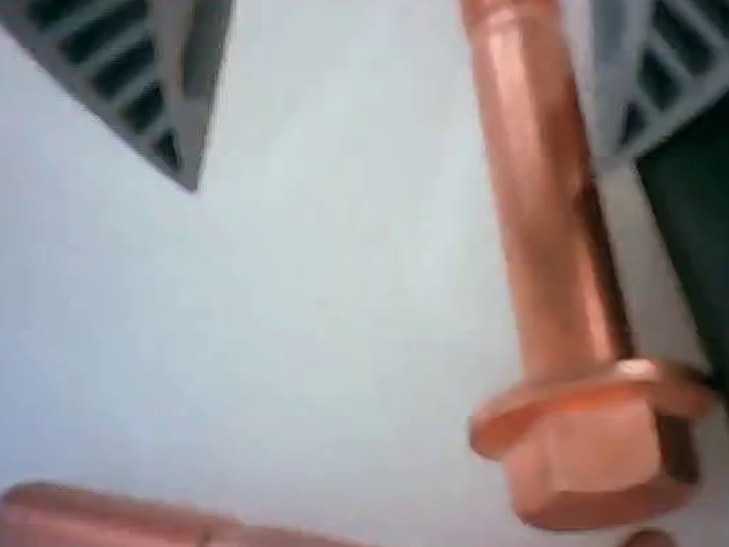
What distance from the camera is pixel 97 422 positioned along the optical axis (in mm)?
131

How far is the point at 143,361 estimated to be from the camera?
0.423 feet

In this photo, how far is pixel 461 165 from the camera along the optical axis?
0.127 metres

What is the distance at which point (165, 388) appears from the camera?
131mm

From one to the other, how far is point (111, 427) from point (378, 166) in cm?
7.9

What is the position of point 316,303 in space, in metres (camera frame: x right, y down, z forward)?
(-0.010, 0.006, 0.130)

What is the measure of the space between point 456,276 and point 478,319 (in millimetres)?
12

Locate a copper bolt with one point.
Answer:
[547, 232]

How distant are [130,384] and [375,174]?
0.067m

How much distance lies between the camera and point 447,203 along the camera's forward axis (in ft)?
0.421

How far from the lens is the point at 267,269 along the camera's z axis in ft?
0.420

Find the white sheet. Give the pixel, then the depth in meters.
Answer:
[339, 354], 0.134 meters

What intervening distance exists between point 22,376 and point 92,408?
0.59 inches

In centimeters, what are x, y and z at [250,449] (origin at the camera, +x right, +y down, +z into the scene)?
(-2.6, 4.0, 13.9)

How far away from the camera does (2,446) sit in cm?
13.1

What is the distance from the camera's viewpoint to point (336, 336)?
0.133 metres
